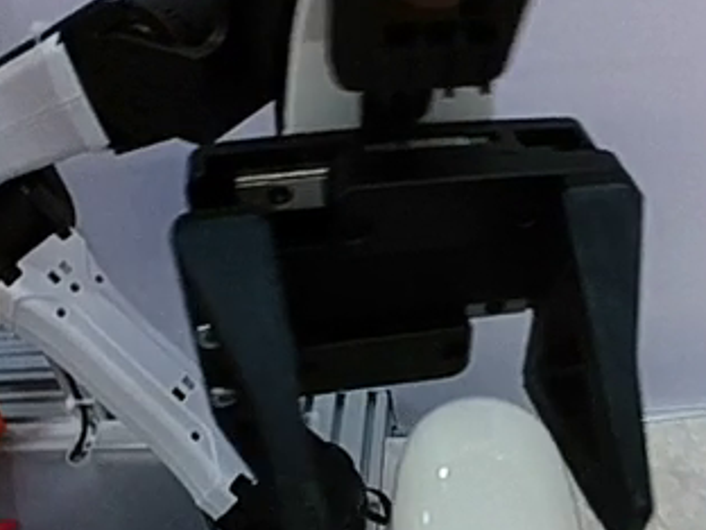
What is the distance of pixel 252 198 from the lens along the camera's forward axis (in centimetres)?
17.5

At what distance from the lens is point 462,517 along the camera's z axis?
0.08 metres

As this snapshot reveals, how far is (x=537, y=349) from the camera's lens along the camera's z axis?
0.636 ft

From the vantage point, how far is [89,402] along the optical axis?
2.360 ft

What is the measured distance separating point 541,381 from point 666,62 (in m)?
0.40

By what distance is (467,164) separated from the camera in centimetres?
17.1

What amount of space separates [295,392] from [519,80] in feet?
1.43

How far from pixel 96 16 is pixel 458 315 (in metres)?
0.17

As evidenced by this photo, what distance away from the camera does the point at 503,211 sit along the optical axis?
17.4 centimetres

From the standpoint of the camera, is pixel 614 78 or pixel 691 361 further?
pixel 691 361

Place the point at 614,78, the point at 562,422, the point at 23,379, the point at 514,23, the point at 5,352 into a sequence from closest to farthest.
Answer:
1. the point at 514,23
2. the point at 562,422
3. the point at 614,78
4. the point at 23,379
5. the point at 5,352

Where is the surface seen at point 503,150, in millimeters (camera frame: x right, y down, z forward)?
(35, -27, 176)

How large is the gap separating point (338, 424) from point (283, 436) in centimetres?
55.5

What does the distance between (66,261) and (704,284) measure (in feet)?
1.61

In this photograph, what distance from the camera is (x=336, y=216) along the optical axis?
0.17 metres

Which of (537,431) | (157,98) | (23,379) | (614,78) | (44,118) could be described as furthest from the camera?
(23,379)

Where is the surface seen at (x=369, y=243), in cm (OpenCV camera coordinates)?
(0.4, -0.5, 17.6)

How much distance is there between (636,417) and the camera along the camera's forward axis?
0.14 m

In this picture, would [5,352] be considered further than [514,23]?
Yes

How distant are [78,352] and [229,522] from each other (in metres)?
0.13

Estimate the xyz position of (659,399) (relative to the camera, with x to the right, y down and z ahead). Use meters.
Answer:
(0.283, 0.124, 0.669)

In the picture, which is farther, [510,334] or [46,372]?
[46,372]

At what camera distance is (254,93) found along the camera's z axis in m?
0.27
